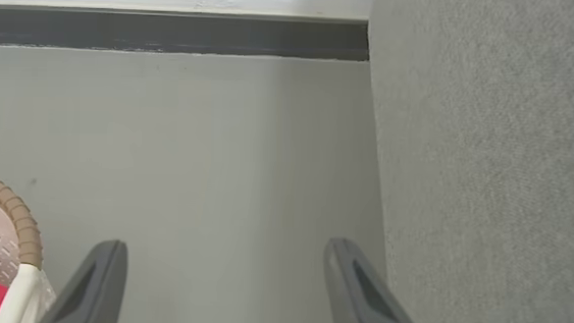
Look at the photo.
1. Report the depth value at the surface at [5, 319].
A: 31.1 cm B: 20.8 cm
B: 20.8 cm
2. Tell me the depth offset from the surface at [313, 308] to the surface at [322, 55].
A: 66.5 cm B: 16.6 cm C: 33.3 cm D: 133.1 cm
B: 16.6 cm
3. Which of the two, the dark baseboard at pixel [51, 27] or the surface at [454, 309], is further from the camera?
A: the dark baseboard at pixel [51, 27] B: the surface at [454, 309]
A: the dark baseboard at pixel [51, 27]
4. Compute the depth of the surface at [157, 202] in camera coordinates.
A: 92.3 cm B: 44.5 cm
B: 44.5 cm
